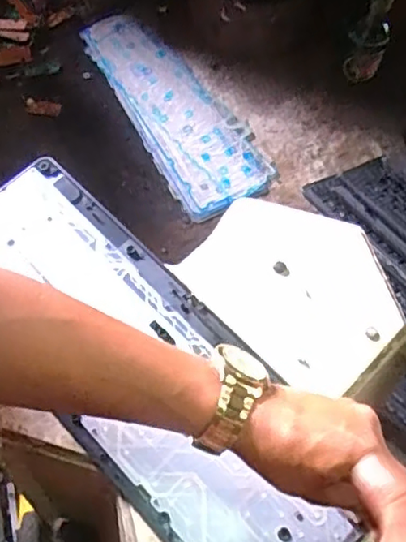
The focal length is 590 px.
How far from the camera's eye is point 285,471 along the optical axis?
1.291 ft

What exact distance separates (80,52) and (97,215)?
48.5cm

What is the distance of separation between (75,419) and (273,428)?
18.9 cm

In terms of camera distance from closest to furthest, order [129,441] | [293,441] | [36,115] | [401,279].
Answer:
[293,441], [129,441], [401,279], [36,115]

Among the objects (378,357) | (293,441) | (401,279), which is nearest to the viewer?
(293,441)

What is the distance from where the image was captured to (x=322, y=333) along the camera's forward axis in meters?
0.561

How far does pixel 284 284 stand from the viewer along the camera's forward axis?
0.579m

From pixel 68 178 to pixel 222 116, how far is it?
1.306 ft

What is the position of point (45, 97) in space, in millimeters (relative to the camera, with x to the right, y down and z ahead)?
(-253, -279, 913)

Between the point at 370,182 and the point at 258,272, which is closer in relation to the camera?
the point at 258,272

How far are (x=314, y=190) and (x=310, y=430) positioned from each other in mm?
471

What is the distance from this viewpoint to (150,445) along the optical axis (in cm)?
50.1

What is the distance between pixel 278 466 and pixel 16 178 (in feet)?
1.215

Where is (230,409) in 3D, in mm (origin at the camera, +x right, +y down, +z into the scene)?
(17, 89, 395)

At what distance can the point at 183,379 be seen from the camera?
1.258ft

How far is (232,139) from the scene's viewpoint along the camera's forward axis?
2.958 ft

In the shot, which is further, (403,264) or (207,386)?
(403,264)

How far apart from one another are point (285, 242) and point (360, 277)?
0.254 feet

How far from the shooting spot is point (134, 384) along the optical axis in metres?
0.373

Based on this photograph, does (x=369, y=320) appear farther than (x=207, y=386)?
Yes

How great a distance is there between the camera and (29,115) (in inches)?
35.44

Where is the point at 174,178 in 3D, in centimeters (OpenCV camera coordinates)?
(-4.3, -13.9, 87.8)

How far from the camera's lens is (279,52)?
94.3cm
